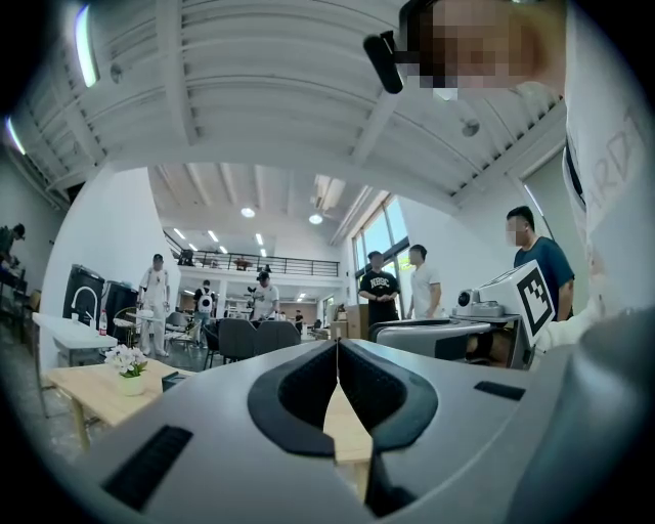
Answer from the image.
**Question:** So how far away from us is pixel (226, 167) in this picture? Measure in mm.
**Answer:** I'd estimate 4376 mm.

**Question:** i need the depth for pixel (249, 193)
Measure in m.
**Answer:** Its depth is about 5.799 m.

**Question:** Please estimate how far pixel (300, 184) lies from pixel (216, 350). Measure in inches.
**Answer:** They're about 217.4 in apart.

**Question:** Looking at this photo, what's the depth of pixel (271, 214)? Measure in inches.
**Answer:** 262.3 in from the camera.

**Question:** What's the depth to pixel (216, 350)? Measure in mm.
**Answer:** The camera is 1540 mm from pixel (216, 350).

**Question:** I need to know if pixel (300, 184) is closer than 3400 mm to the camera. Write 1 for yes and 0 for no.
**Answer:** 0

